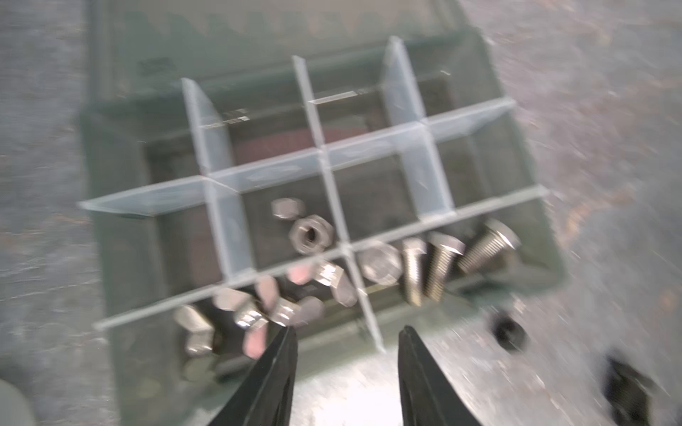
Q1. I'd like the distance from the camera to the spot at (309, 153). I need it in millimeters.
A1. About 155 millimeters

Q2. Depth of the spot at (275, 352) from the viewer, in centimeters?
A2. About 8.0 centimeters

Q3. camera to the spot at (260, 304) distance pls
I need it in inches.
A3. About 7.1 inches

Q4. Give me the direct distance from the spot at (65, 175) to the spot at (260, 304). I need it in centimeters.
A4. About 19.0 centimeters

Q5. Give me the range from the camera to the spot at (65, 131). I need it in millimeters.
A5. About 199 millimeters

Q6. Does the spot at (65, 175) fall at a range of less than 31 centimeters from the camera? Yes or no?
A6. Yes

